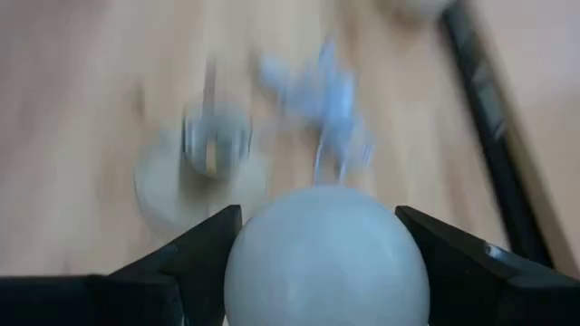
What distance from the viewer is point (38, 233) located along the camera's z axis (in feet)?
0.615

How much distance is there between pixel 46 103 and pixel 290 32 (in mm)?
235

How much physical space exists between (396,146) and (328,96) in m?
0.095

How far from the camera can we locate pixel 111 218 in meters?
0.207

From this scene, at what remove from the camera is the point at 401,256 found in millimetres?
87

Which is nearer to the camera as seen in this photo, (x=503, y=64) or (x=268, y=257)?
(x=268, y=257)

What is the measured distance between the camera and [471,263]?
65 mm

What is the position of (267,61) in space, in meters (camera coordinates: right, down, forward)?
(-0.023, -0.102, 0.296)

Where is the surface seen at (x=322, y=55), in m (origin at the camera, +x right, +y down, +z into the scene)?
(0.036, -0.119, 0.329)

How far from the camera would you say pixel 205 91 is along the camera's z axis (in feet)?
0.841

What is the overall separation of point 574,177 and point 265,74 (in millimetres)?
452

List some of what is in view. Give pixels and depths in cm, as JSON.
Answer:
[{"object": "white lightbulb", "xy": [326, 263], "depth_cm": 8.2}]

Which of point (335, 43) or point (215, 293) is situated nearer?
point (215, 293)

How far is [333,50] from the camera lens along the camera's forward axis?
0.339 m

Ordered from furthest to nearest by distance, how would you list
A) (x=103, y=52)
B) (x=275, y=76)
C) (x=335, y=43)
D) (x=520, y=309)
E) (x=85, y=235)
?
(x=335, y=43) → (x=275, y=76) → (x=103, y=52) → (x=85, y=235) → (x=520, y=309)

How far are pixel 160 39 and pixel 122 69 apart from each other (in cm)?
4.6

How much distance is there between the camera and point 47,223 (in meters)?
0.192

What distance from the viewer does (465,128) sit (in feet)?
1.237
